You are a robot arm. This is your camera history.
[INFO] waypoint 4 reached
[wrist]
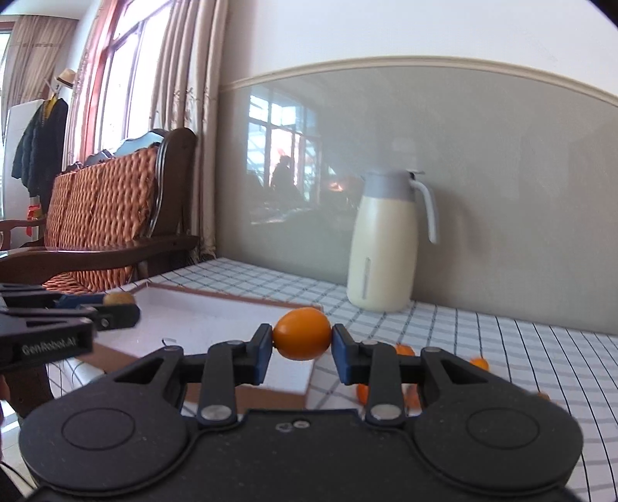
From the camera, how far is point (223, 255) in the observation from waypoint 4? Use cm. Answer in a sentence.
The distance from the camera to point (223, 255) in the observation from waypoint 4 is 91.3 cm.

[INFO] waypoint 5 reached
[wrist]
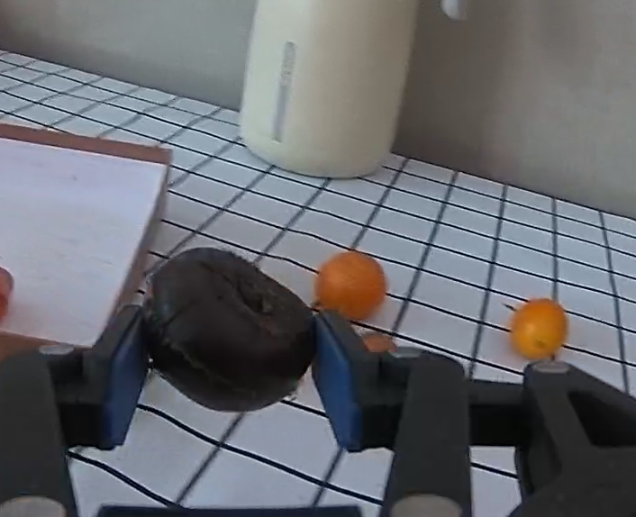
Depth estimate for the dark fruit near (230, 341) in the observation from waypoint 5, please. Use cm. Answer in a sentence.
By my estimate, the dark fruit near (230, 341) in the observation from waypoint 5 is 12.8 cm from the camera.

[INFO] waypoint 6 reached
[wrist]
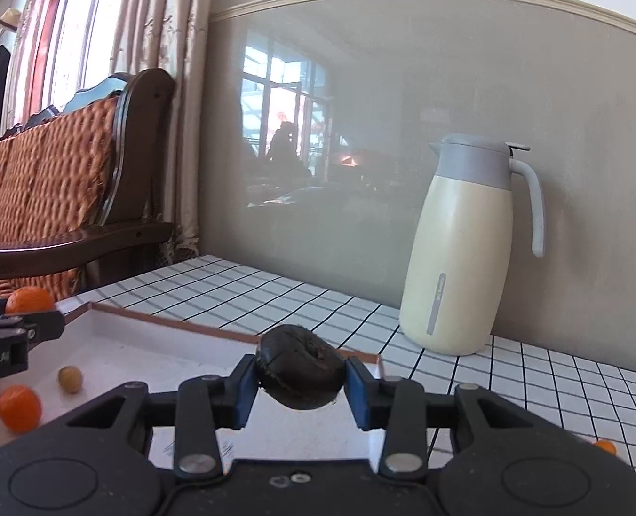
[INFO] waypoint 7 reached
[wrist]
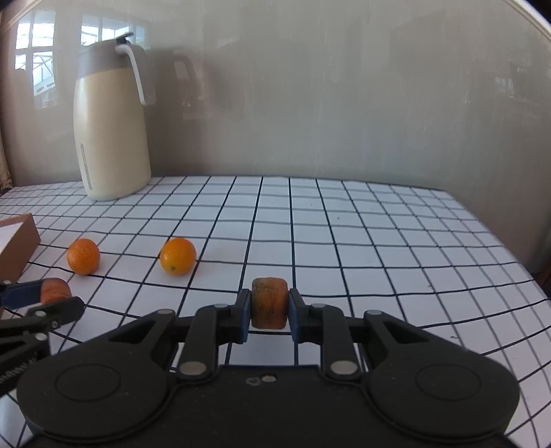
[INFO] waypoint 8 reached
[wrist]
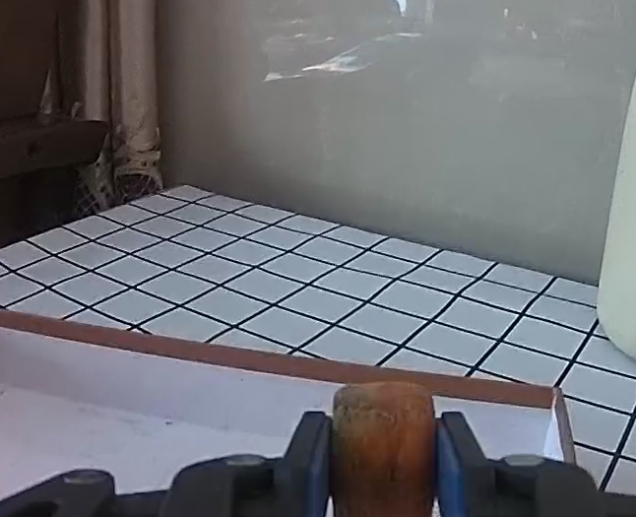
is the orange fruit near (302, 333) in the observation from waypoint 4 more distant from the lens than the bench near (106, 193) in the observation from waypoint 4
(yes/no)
No

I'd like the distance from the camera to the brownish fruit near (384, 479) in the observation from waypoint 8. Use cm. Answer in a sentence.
The estimated depth of the brownish fruit near (384, 479) in the observation from waypoint 8 from the camera is 12.4 cm.

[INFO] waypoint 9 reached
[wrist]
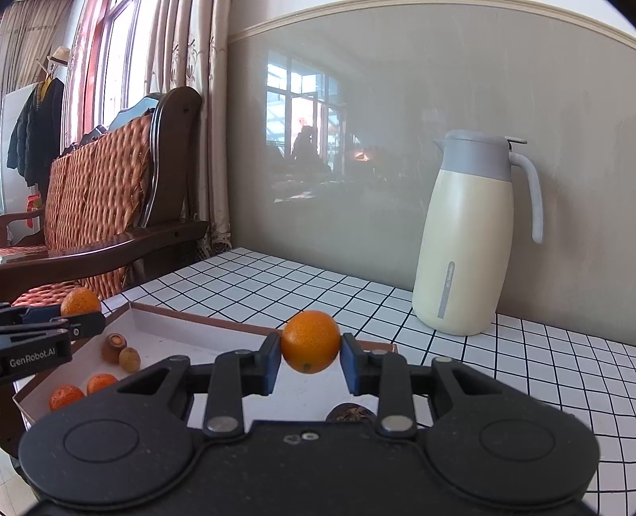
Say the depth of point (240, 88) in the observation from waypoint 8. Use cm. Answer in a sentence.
The scene depth at point (240, 88) in the observation from waypoint 8 is 70.5 cm.

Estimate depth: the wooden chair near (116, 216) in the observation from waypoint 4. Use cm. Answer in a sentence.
The wooden chair near (116, 216) in the observation from waypoint 4 has a depth from the camera of 82.8 cm.

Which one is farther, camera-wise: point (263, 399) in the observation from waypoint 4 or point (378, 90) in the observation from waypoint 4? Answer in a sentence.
Comparing point (378, 90) in the observation from waypoint 4 and point (263, 399) in the observation from waypoint 4, the more distant object is point (378, 90) in the observation from waypoint 4.

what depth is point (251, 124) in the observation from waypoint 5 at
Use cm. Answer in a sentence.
The scene depth at point (251, 124) in the observation from waypoint 5 is 55.0 cm.

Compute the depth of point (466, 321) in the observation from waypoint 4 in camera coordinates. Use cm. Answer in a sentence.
Point (466, 321) in the observation from waypoint 4 lies at roughly 50.1 cm from the camera.

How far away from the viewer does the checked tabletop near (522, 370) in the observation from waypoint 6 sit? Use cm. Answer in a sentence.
From the lens, the checked tabletop near (522, 370) in the observation from waypoint 6 is about 38.5 cm away.

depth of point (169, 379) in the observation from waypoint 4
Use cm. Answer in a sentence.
Point (169, 379) in the observation from waypoint 4 is at a depth of 6.9 cm.

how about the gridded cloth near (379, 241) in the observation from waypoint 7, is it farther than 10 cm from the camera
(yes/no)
Yes

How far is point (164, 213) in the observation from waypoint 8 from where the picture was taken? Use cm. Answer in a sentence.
Measured from the camera, point (164, 213) in the observation from waypoint 8 is 64.6 cm away.

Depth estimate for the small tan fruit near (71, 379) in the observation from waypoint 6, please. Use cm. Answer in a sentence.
Measured from the camera, the small tan fruit near (71, 379) in the observation from waypoint 6 is 25.0 cm away.

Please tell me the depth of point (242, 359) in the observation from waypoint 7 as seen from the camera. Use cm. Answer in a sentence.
Seen from the camera, point (242, 359) in the observation from waypoint 7 lies at a depth of 16.2 cm.

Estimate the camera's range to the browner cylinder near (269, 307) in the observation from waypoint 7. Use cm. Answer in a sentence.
The depth of the browner cylinder near (269, 307) in the observation from waypoint 7 is 12.7 cm.

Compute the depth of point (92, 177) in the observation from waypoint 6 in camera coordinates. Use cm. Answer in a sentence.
Seen from the camera, point (92, 177) in the observation from waypoint 6 lies at a depth of 60.5 cm.

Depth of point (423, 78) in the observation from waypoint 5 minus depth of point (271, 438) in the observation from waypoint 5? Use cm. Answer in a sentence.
Seen from the camera, point (423, 78) in the observation from waypoint 5 lies further off than point (271, 438) in the observation from waypoint 5 by about 33.2 cm.

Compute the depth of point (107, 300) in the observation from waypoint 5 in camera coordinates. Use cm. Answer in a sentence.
The picture puts point (107, 300) in the observation from waypoint 5 at a depth of 34.7 cm.

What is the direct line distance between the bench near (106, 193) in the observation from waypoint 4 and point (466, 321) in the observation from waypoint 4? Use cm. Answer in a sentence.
A string stretched from the bench near (106, 193) in the observation from waypoint 4 to point (466, 321) in the observation from waypoint 4 would measure 122.2 cm.

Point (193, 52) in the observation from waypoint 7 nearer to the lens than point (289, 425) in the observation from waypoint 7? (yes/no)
No

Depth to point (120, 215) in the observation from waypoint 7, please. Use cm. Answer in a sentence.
The distance from the camera to point (120, 215) in the observation from waypoint 7 comes out to 33.0 cm.

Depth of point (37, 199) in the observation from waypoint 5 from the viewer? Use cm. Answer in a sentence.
Relative to the camera, point (37, 199) in the observation from waypoint 5 sits at a depth of 41.9 cm.

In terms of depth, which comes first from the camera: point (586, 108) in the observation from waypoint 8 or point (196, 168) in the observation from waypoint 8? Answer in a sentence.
Depth-wise, of point (586, 108) in the observation from waypoint 8 and point (196, 168) in the observation from waypoint 8, the nearer is point (586, 108) in the observation from waypoint 8.

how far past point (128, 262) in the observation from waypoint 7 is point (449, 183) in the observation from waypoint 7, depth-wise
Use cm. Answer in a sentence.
The distance from the camera to point (449, 183) in the observation from waypoint 7 minus the distance to point (128, 262) in the observation from waypoint 7 comes out to 21.7 cm.

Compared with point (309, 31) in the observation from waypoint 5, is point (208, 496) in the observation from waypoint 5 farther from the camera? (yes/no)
No

